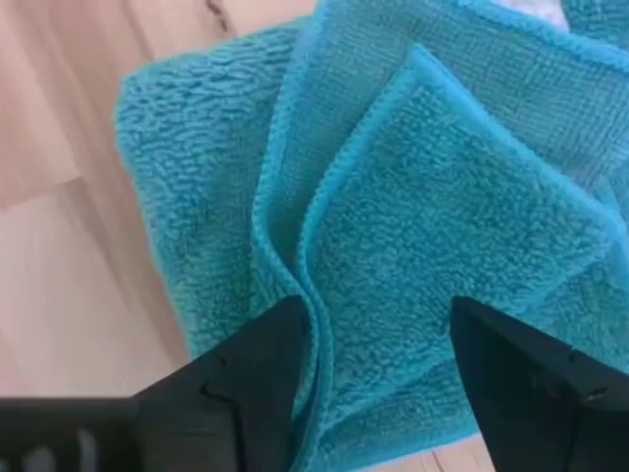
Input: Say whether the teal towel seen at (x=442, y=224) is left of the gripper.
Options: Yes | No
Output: No
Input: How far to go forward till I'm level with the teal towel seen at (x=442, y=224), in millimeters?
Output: 15 millimeters
